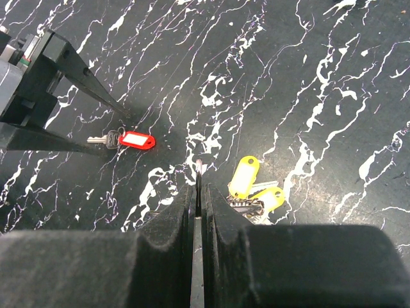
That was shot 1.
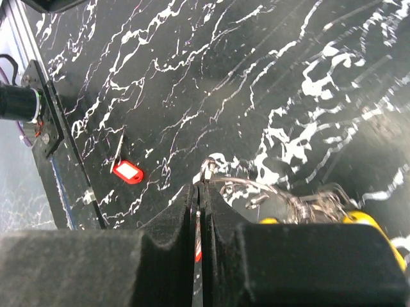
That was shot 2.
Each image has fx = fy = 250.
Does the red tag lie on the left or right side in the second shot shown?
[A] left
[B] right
[A] left
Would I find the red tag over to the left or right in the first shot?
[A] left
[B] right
[A] left
